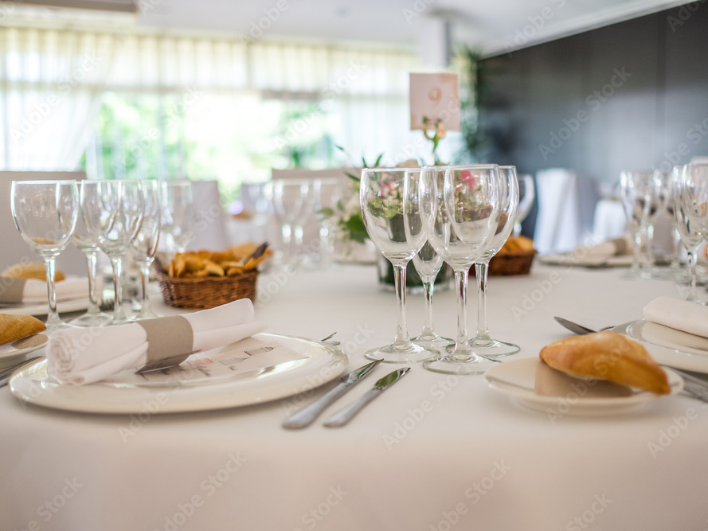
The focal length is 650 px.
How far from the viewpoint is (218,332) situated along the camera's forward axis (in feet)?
2.59

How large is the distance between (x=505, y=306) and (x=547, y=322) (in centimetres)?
15

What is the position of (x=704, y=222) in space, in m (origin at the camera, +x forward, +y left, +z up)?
(1.00, -0.54, 0.07)

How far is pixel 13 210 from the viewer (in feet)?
3.47

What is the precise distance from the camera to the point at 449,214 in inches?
28.4

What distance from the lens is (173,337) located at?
28.9 inches

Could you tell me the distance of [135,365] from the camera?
697 mm

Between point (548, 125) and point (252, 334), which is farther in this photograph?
point (548, 125)

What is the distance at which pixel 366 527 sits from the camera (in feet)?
1.77

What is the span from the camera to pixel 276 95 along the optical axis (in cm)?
873

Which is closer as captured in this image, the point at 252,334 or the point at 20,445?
the point at 20,445

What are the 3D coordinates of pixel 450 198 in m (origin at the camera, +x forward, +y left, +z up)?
(0.71, -0.11, 0.07)

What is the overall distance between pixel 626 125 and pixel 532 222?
1.80 meters

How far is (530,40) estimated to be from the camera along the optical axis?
8.09 m

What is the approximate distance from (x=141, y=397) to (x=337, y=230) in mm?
972

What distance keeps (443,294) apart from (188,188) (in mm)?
679

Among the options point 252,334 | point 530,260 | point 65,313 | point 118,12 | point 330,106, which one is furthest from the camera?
point 330,106

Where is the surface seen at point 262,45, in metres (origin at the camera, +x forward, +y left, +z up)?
(8.61, 1.20, 2.88)

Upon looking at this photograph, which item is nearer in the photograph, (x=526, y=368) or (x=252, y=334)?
(x=526, y=368)

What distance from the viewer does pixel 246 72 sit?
28.1ft

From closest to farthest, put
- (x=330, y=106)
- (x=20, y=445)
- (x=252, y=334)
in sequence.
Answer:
1. (x=20, y=445)
2. (x=252, y=334)
3. (x=330, y=106)

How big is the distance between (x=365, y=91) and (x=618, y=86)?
359 cm

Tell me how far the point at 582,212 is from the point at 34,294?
397 centimetres
